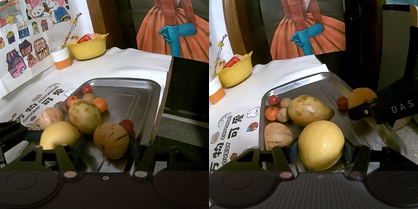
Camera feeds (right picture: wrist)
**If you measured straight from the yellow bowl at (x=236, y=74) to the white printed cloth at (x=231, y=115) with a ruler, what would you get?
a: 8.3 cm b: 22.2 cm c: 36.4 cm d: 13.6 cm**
b

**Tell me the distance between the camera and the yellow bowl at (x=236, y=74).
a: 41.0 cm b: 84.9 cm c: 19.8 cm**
a

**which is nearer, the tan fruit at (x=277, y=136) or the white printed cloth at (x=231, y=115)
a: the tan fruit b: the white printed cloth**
a

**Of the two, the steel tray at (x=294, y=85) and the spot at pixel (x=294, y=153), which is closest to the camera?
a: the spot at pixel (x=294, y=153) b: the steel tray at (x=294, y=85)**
a

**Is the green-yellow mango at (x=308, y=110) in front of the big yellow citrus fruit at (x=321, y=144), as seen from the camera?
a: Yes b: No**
b

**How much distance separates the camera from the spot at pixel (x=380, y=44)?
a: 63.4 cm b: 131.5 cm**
a

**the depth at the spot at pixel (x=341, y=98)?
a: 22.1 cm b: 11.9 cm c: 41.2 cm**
a

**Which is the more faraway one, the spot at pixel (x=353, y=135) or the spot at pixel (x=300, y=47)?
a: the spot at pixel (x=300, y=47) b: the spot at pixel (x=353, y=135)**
a

